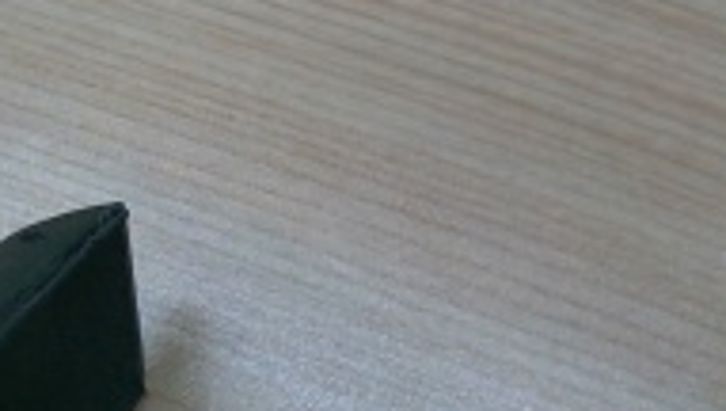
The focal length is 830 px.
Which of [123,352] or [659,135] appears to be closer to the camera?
[123,352]

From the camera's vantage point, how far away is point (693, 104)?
0.114m

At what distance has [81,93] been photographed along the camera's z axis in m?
0.122

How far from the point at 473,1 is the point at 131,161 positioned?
2.18 inches

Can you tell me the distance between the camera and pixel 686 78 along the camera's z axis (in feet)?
0.382

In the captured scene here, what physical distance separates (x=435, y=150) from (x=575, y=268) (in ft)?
0.082

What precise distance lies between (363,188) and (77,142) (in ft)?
0.133

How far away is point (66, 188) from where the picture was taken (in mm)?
115

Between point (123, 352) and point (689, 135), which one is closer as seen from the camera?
point (123, 352)

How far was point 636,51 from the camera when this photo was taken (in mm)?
119

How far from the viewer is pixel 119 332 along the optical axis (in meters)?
0.083

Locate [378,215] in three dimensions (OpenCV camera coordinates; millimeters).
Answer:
(2, 1, 110)

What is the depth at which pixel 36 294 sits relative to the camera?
0.070m

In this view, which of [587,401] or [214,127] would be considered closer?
[587,401]

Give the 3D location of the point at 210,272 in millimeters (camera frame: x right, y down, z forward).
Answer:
(-19, 8, 108)

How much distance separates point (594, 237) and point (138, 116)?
0.065 metres

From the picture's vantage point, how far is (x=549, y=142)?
4.45 inches

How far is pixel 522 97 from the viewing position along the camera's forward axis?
0.117 meters

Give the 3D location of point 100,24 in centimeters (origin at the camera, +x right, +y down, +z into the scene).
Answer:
(-3.9, -2.7, 12.7)

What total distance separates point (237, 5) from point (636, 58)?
60mm
